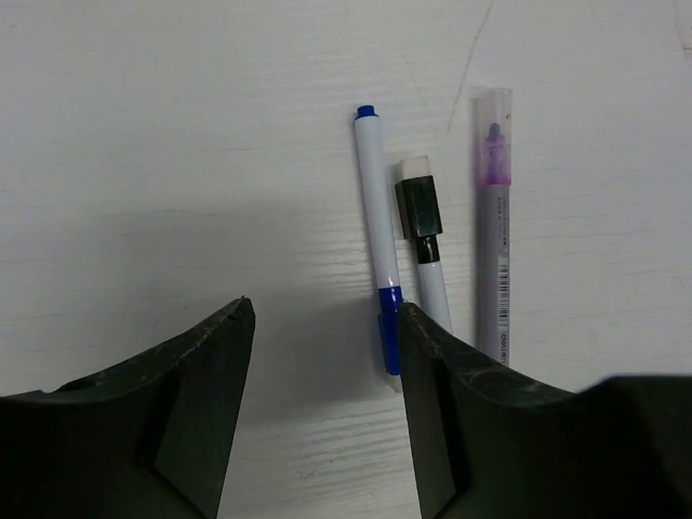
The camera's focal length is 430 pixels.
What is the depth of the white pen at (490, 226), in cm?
17.2
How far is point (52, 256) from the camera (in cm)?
15.8
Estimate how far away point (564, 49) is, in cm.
18.1
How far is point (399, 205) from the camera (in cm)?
17.1
